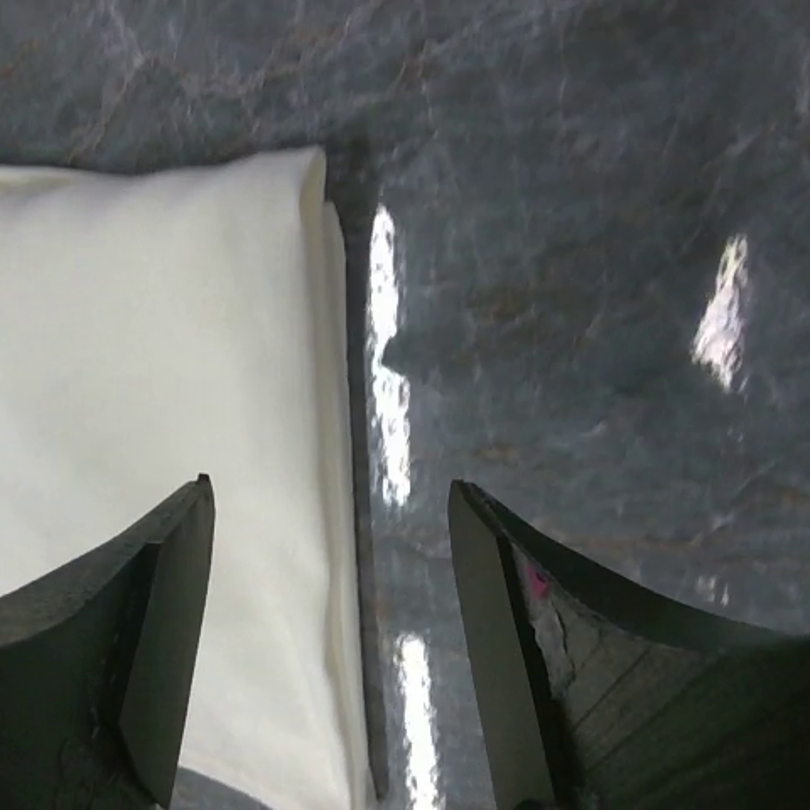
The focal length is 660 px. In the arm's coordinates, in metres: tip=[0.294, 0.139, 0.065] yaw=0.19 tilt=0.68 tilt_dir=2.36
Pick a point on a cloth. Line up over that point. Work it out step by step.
Cloth: at (41, 346)
Where the gripper would land: (407, 424)
Offset right in the image ≈ -0.126 m
Offset up in the image ≈ 0.015 m
Image right, in the arm's axes = (cos(yaw), sin(yaw)) = (cos(0.19), sin(0.19)) = (0.982, 0.189)
Image up, in the arm's axes = (-sin(yaw), cos(yaw)) = (-0.189, 0.982)
Move = offset right × image right + offset up × image up = -0.126 × (0.982, 0.189) + 0.015 × (-0.189, 0.982) = (-0.127, -0.009) m
New position = tip + move = (0.294, 0.139) + (-0.127, -0.009) = (0.167, 0.130) m
Length of the move = √((-0.127)² + (-0.009)²) = 0.127 m
Lined up already (within 0.02 m)? 0.127 ≥ 0.02, so no
